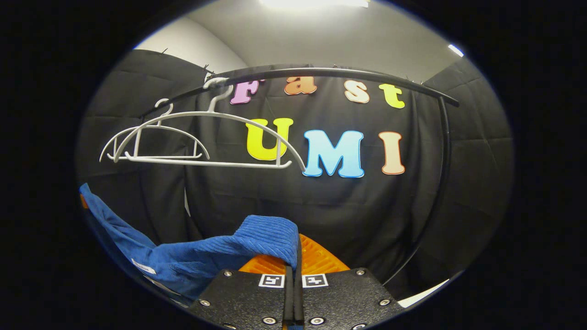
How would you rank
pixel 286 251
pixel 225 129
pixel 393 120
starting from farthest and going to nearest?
pixel 225 129 → pixel 393 120 → pixel 286 251

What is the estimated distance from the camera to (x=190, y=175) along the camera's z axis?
0.917 meters

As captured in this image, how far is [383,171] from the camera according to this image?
30.52 inches

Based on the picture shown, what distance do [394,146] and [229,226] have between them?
1.272m

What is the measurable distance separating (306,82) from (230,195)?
105.4cm

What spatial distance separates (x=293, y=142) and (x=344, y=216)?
0.604m

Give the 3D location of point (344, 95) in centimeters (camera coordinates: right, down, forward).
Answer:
(34.1, -56.8, 85.1)

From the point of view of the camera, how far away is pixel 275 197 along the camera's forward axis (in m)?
0.875

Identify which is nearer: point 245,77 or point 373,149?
point 245,77

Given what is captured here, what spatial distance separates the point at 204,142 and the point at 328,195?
984 millimetres

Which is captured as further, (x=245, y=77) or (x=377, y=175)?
(x=377, y=175)

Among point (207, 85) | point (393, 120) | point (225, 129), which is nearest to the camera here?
point (207, 85)

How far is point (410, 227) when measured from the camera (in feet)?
2.228

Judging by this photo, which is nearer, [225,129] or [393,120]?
[393,120]

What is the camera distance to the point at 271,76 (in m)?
0.197

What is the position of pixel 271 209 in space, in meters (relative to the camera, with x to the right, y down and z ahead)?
(-0.147, 0.290, 0.876)

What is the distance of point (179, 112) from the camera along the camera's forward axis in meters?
0.856

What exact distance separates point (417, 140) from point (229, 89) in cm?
106.0

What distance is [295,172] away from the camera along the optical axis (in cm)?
86.1

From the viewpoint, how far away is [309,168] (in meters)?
0.868

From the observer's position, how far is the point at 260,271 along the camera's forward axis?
77 millimetres

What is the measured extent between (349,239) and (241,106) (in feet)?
4.239

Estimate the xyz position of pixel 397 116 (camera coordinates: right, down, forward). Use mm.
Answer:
(707, -410, 771)
